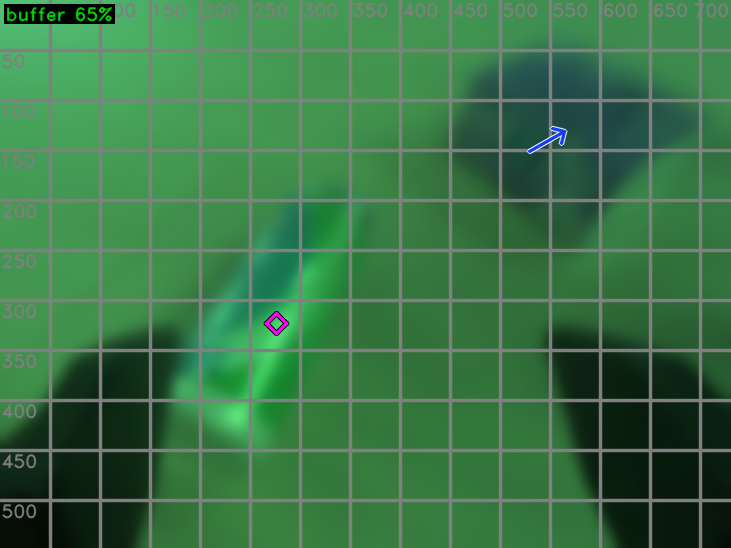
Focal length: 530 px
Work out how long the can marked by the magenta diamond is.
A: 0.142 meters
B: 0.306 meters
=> A
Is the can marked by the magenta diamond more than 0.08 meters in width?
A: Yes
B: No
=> B
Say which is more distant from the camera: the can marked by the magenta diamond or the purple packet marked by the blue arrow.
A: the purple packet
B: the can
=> A
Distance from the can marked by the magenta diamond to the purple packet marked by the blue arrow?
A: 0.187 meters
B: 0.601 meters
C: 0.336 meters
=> A
